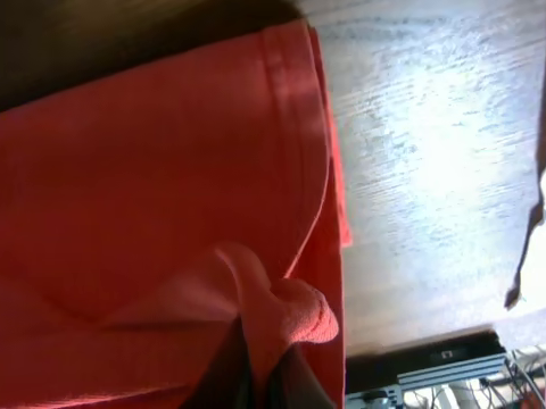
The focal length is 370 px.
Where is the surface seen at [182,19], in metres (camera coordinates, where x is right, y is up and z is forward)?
(-0.033, 0.068, 0.133)

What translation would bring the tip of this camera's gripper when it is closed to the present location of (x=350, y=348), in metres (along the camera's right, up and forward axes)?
(0.077, -0.100, 0.254)

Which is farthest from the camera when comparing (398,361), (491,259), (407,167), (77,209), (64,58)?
(398,361)

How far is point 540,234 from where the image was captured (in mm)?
247

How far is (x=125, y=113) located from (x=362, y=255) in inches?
6.75

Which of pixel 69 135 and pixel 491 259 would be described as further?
pixel 491 259

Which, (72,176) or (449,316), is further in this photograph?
(449,316)

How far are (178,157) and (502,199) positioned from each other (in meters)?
0.189

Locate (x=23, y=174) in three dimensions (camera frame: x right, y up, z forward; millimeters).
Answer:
(-108, 13, 154)

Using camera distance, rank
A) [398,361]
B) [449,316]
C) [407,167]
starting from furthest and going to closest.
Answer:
[398,361], [449,316], [407,167]

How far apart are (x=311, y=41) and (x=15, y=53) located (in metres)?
0.111

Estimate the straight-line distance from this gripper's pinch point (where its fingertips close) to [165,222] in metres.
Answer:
0.084

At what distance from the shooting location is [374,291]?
28.1 cm

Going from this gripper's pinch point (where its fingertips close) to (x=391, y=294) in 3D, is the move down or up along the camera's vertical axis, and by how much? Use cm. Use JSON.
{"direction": "down", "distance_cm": 3.5}

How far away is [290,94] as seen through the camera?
13.5 centimetres

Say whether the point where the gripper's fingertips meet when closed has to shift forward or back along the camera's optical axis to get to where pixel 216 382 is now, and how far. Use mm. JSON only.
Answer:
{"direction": "back", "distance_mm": 34}

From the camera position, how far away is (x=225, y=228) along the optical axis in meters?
0.159

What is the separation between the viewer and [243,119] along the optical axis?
0.142 metres

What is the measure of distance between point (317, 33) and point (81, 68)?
93 mm

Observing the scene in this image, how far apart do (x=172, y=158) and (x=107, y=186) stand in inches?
1.28

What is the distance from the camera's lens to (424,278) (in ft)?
0.902

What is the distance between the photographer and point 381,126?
0.577 ft

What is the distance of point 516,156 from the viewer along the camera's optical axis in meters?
0.199

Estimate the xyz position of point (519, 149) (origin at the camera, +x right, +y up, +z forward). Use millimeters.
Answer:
(128, 29, 195)

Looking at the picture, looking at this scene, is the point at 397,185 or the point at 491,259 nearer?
the point at 397,185

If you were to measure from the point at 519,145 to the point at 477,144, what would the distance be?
0.078 feet

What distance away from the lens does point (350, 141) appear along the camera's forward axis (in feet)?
0.591
